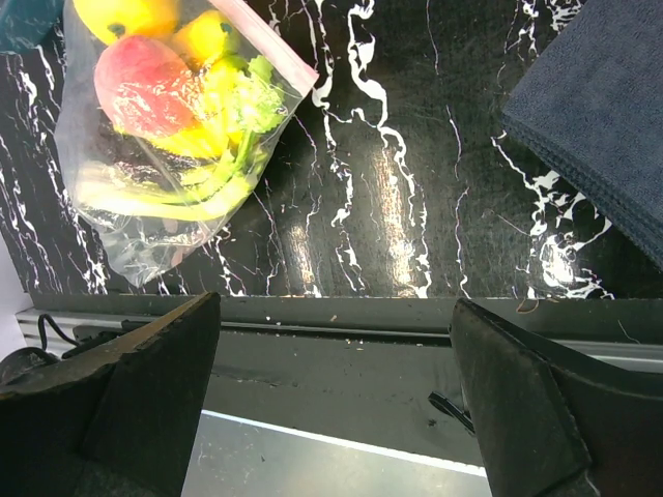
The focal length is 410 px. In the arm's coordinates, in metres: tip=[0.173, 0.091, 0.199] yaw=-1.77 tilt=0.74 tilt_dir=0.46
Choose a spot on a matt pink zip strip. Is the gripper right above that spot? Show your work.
Matt pink zip strip: at (297, 72)
Going straight down, the gripper lands at: (457, 210)
Error right in the image ≈ -0.088 m
Error up in the image ≈ 0.094 m
Image right, in the arm's axes = (cos(yaw), sin(yaw)) = (cos(-1.77), sin(-1.77)) = (-0.198, -0.980)
Image up, in the arm's axes = (-sin(yaw), cos(yaw)) = (0.980, -0.198)
Move = error right · image right + error up · image up = -0.088 · (-0.198, -0.980) + 0.094 · (0.980, -0.198) = (0.110, 0.068) m
Target = tip + move = (0.173, 0.091) + (0.110, 0.068) = (0.283, 0.159) m
Length of the move = √(0.110² + 0.068²) = 0.129 m
Lined up (within 0.02 m)? 0.129 ≥ 0.02, so no
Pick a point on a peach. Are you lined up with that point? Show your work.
Peach: at (143, 82)
Going straight down, the gripper lands at: (457, 210)
Error right in the image ≈ -0.210 m
Error up in the image ≈ 0.094 m
Image right, in the arm's axes = (cos(yaw), sin(yaw)) = (cos(-1.77), sin(-1.77)) = (-0.198, -0.980)
Image up, in the arm's axes = (-sin(yaw), cos(yaw)) = (0.980, -0.198)
Move = error right · image right + error up · image up = -0.210 · (-0.198, -0.980) + 0.094 · (0.980, -0.198) = (0.134, 0.187) m
Target = tip + move = (0.173, 0.091) + (0.134, 0.187) = (0.307, 0.278) m
Length of the move = √(0.134² + 0.187²) = 0.230 m
Lined up (within 0.02 m)? 0.230 ≥ 0.02, so no
